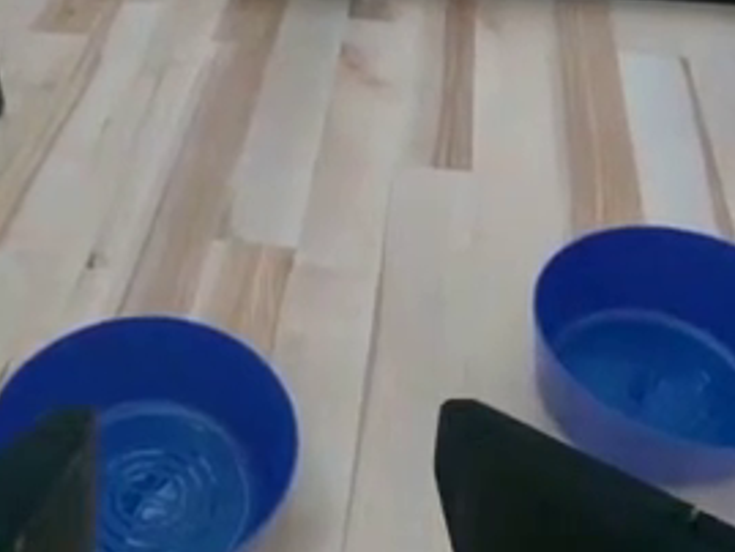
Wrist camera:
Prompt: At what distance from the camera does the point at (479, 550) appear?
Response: 9.7 cm

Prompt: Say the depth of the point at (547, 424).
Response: 40.7 cm

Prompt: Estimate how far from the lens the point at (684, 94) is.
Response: 60.5 cm

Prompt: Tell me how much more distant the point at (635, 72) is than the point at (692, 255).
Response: 18.4 cm

